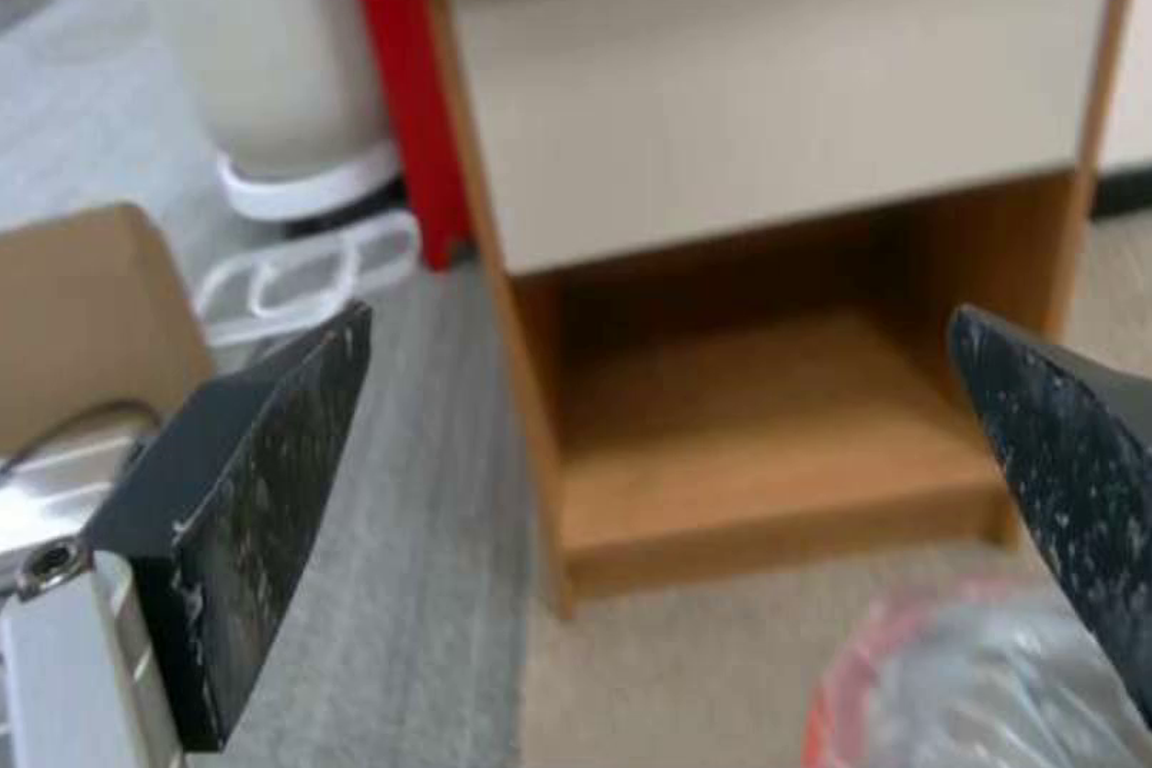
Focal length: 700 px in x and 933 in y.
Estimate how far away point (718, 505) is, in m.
0.578
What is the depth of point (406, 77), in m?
0.906
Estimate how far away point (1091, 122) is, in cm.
41.4
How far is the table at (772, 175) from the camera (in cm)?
42.1
